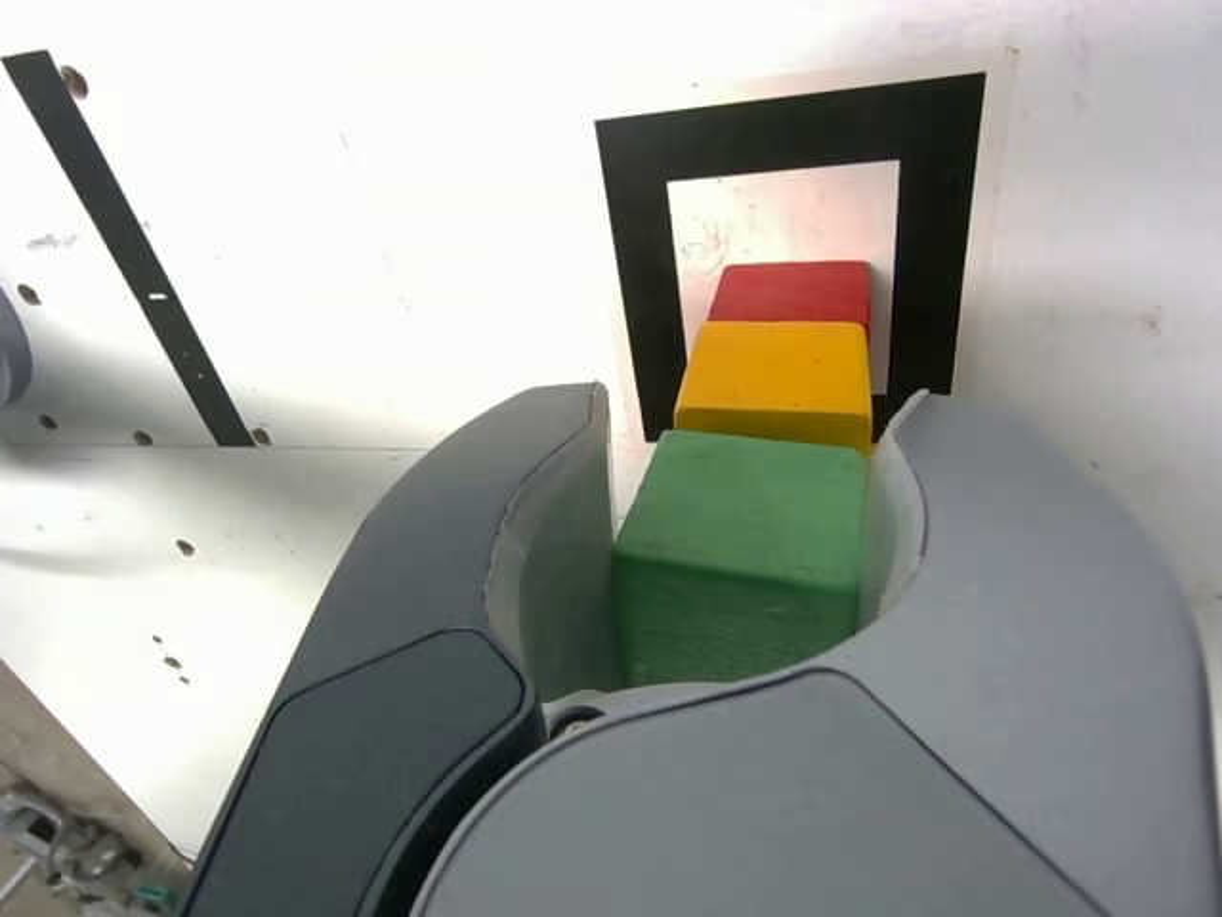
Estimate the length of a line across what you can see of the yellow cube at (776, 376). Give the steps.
Physical size ≈ 4.0 cm
Endpoints: (688, 365), (870, 389)
Size in pixels = √((870 - 688)² + (389 - 365)²) = 184 px
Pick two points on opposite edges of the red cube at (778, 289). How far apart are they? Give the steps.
Physical size ≈ 4.1 cm
Endpoints: (718, 284), (871, 299)
Size in pixels = √((871 - 718)² + (299 - 284)²) = 154 px
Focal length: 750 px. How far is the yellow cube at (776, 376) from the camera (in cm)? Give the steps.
Depth = focal length · physical size / size in pixels = 750 · 4.0 / 184 = 16.3 cm
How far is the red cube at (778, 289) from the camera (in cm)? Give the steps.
Depth = focal length · physical size / size in pixels = 750 · 4.1 / 154 = 20.0 cm
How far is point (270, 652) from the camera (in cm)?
40.7
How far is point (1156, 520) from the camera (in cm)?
23.2
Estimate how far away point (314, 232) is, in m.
0.245
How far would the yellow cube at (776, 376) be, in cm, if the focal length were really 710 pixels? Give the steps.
Depth = focal length · physical size / size in pixels = 710 · 4.0 / 184 = 15.4 cm
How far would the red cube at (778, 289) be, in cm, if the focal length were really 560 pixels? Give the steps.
Depth = focal length · physical size / size in pixels = 560 · 4.1 / 154 = 14.9 cm
